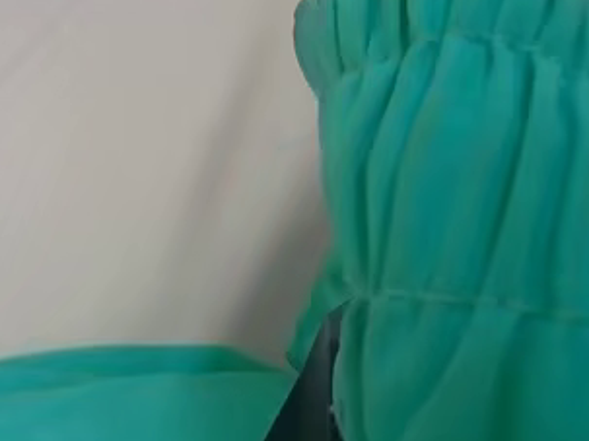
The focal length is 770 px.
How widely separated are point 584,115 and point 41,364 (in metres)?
0.18

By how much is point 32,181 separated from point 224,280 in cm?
9.4

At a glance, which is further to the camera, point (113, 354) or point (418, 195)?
point (113, 354)

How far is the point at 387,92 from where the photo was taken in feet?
0.26

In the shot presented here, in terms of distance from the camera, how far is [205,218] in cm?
30.3

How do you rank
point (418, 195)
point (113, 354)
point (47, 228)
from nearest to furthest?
point (418, 195) → point (113, 354) → point (47, 228)

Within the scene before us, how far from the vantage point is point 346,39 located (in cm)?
8.4

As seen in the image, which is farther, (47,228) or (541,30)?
(47,228)

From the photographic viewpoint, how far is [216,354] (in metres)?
0.23

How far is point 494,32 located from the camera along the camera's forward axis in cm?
7.9

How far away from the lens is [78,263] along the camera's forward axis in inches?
11.18

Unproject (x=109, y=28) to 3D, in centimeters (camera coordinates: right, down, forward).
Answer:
(-9.3, -9.7, 39.9)

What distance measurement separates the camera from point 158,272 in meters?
0.28

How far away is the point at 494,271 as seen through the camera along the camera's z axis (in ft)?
0.22

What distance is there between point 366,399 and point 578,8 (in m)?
0.05

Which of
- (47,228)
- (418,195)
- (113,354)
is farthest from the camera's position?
(47,228)

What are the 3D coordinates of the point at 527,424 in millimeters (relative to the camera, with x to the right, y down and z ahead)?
(19, 16, 60)

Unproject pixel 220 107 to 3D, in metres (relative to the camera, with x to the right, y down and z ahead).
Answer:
(-0.033, -0.051, 0.354)

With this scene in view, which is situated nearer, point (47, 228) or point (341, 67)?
point (341, 67)

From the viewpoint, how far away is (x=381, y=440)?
6.3 centimetres

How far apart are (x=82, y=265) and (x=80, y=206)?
3.1 cm
